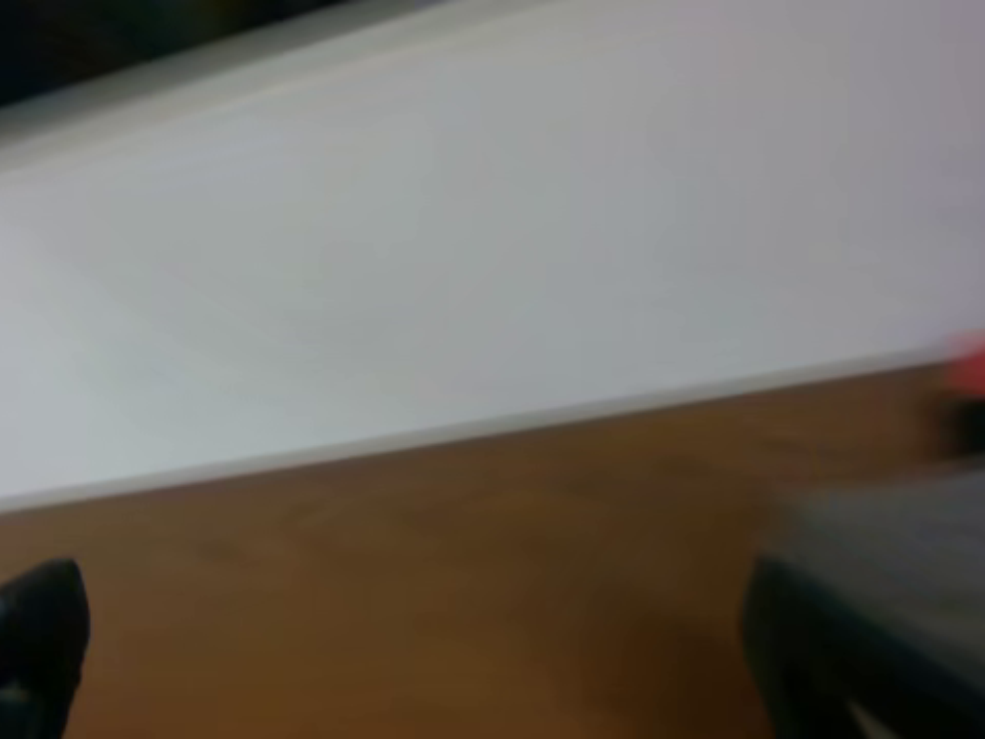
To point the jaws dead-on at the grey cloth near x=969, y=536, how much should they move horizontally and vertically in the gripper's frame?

Move the gripper 323 mm to the right and 177 mm down.

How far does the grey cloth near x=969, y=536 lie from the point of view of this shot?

Roughly 381 mm from the viewpoint.

